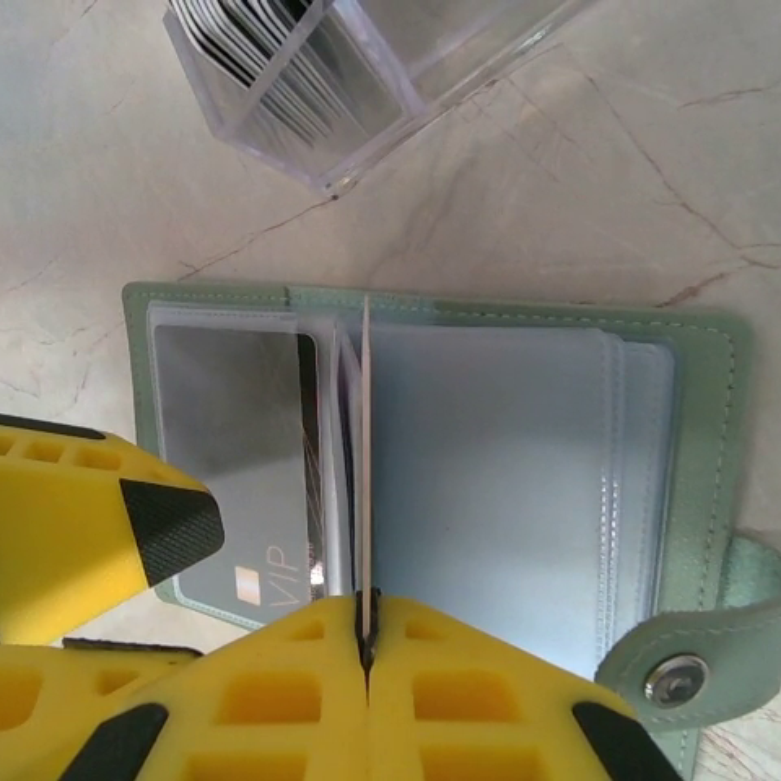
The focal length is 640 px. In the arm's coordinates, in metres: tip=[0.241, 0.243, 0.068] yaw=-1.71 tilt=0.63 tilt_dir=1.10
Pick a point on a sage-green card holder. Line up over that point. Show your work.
Sage-green card holder: at (495, 472)
Spot straight below the gripper: (512, 500)
Gap right in the image ≈ -0.004 m
Gap up in the image ≈ 0.006 m
Image right, in the arm's axes = (cos(yaw), sin(yaw)) = (cos(-1.71), sin(-1.71)) = (-0.139, -0.990)
Image up, in the arm's axes = (-sin(yaw), cos(yaw)) = (0.990, -0.139)
Move = gap right × image right + gap up × image up = -0.004 × (-0.139, -0.990) + 0.006 × (0.990, -0.139) = (0.006, 0.003) m
Goal = tip + move = (0.241, 0.243) + (0.006, 0.003) = (0.247, 0.246) m
Distance to move = √(0.006² + 0.003²) = 0.007 m
Lined up before moving (within 0.02 m)? 0.007 < 0.02, so yes
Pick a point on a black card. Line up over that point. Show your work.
Black card: at (235, 440)
Spot straight below the gripper: (512, 500)
Gap right in the image ≈ -0.082 m
Gap up in the image ≈ -0.001 m
Image right, in the arm's axes = (cos(yaw), sin(yaw)) = (cos(-1.71), sin(-1.71)) = (-0.139, -0.990)
Image up, in the arm's axes = (-sin(yaw), cos(yaw)) = (0.990, -0.139)
Move = gap right × image right + gap up × image up = -0.082 × (-0.139, -0.990) + (-0.001) × (0.990, -0.139) = (0.010, 0.081) m
Goal = tip + move = (0.241, 0.243) + (0.010, 0.081) = (0.251, 0.324) m
Distance to move = √(0.010² + 0.081²) = 0.082 m
Lined up before moving (within 0.02 m)? 0.082 ≥ 0.02, so no
